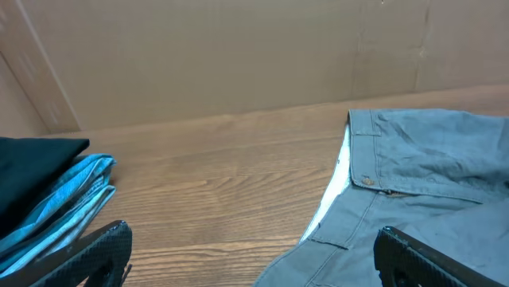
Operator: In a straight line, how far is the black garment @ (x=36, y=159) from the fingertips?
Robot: Measured from the fingertips, the black garment @ (x=36, y=159) is 359 mm away.
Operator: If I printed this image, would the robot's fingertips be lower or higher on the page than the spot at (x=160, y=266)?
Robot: The robot's fingertips are higher in the image.
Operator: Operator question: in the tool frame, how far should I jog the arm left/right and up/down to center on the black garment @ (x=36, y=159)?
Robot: The alignment correction needed for the black garment @ (x=36, y=159) in the tool frame is 277 mm to the left and 87 mm down.
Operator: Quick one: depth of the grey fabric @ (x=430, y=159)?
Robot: The grey fabric @ (x=430, y=159) is at a depth of 370 mm.
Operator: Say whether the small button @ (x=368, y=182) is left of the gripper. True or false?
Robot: false
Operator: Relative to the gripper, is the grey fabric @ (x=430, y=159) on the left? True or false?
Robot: false
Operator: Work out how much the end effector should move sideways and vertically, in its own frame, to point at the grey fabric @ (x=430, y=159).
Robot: To center the grey fabric @ (x=430, y=159) on the tool axis, the gripper moves 254 mm to the right and 110 mm down.
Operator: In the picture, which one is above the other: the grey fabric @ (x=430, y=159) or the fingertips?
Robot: In the picture, the grey fabric @ (x=430, y=159) is above the fingertips.
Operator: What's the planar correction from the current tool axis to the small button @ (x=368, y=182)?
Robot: The sideways and vertical offset from the gripper's axis to the small button @ (x=368, y=182) is 157 mm to the right and 131 mm down.
